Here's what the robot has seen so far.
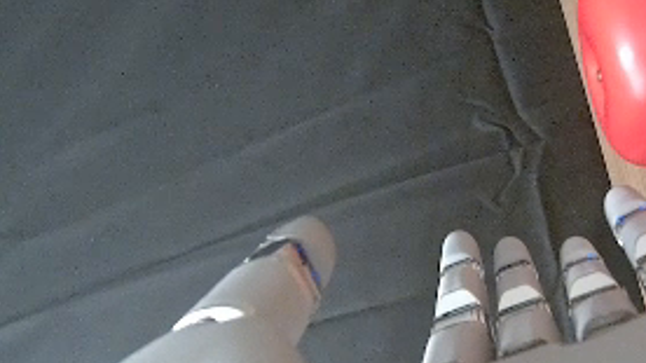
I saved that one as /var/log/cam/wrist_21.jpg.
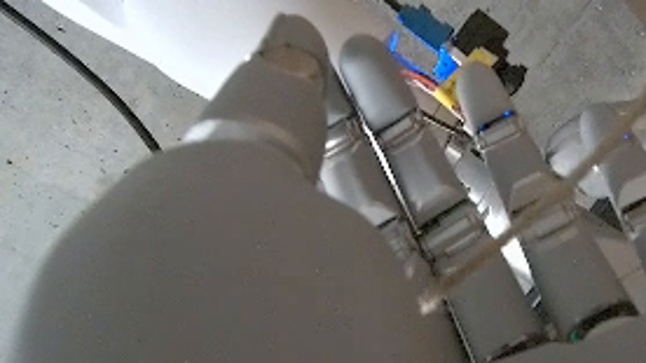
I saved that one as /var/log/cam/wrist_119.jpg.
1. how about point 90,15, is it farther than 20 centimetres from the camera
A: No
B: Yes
B
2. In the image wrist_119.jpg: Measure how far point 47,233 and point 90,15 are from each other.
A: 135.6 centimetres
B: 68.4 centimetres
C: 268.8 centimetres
B
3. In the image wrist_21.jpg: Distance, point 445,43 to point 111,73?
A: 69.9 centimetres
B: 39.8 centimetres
B
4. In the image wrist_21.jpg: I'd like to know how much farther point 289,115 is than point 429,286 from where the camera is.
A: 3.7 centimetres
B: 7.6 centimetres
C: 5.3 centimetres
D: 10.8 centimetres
D
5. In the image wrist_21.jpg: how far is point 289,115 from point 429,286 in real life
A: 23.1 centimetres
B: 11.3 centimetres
A
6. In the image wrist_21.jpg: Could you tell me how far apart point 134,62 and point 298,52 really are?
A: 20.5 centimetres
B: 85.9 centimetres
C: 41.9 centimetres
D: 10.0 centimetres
A
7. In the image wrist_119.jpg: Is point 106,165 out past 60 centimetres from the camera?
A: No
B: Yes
B
